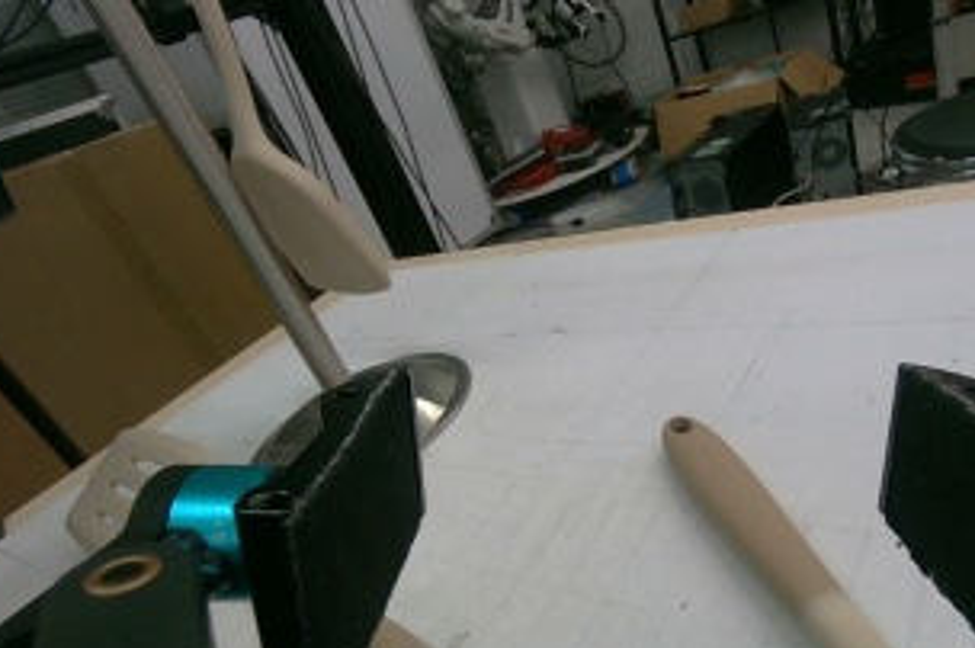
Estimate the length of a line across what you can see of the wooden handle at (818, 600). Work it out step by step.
Real size ≈ 1.5 cm
Edges: (796, 619), (838, 585)
Size in pixels = √((838 - 796)² + (619 - 585)²) = 54 px
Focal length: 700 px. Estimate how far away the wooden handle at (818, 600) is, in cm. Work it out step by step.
Depth = focal length · real size / size in pixels = 700 · 1.5 / 54 = 19.4 cm
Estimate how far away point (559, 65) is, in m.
3.52
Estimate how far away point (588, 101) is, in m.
3.46
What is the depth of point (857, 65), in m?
2.66
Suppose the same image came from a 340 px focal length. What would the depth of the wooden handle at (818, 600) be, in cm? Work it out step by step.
Depth = focal length · real size / size in pixels = 340 · 1.5 / 54 = 9.4 cm
